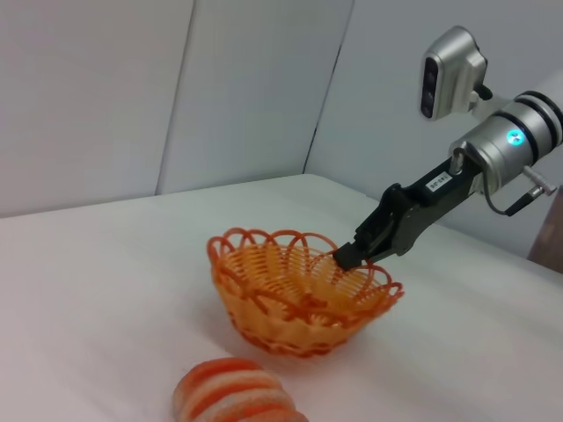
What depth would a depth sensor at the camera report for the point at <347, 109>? 907 millimeters
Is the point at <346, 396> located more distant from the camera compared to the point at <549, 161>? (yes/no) no
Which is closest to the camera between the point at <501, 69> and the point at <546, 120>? the point at <546, 120>
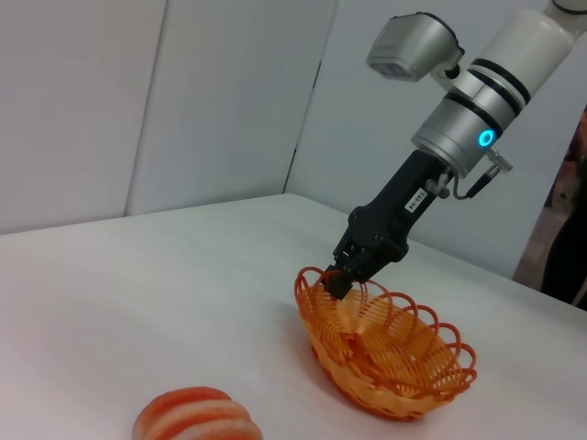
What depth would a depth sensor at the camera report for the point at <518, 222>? 796 millimeters
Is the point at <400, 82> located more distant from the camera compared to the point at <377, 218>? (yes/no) yes
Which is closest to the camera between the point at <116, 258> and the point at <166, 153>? the point at <116, 258>
